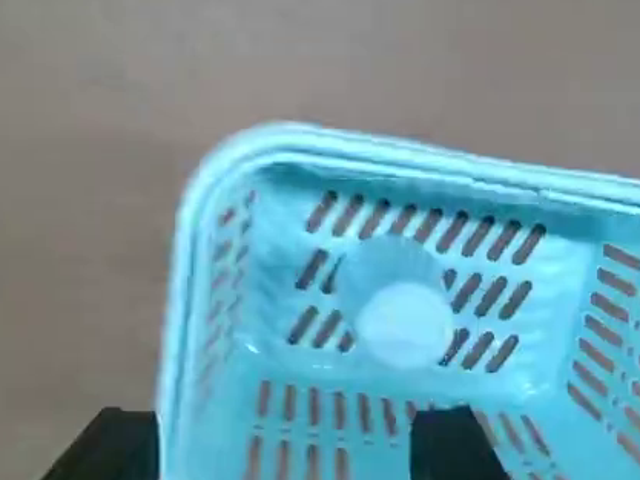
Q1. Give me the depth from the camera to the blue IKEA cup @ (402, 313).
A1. Approximately 33.0 cm.

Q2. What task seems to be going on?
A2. Placing a cup in a basket, or picking it out

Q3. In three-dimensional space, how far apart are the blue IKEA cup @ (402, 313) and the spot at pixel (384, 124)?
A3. Approximately 13.4 cm.

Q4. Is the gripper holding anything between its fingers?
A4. No, nothing can be seen held between the gripper's two black fingers.

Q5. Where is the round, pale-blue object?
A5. Inside the blue basket

